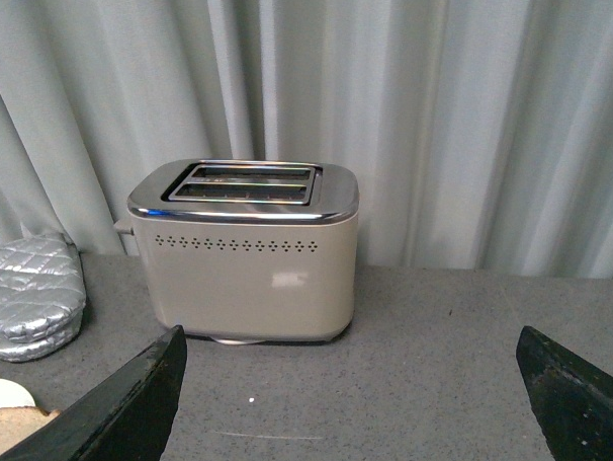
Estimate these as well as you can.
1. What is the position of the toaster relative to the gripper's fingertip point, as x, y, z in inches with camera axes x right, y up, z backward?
(-2.8, 1.1, -12.3)
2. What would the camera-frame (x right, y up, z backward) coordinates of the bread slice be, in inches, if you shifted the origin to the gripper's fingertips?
(-11.7, -5.9, -11.1)
